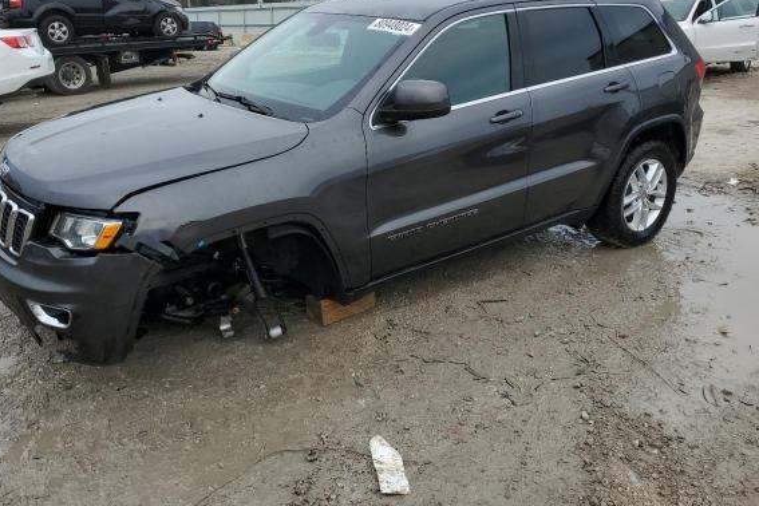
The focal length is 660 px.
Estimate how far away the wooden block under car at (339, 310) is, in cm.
369.1
